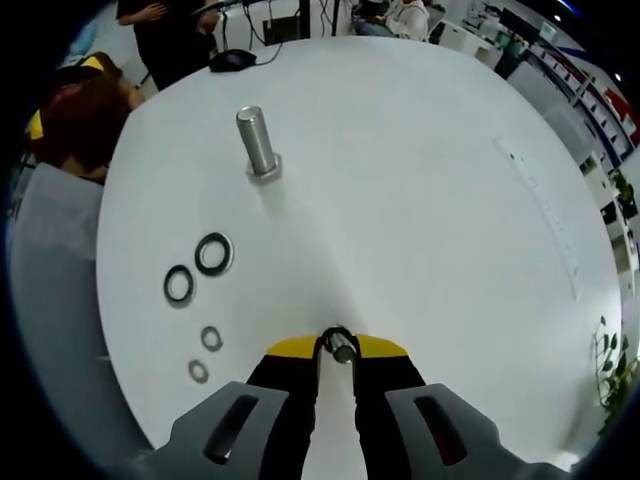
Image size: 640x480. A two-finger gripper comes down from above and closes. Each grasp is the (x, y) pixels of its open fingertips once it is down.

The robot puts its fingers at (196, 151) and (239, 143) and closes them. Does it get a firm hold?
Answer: No

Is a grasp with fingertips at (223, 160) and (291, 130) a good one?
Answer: Yes

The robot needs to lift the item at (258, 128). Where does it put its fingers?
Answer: [[233, 147], [283, 138]]

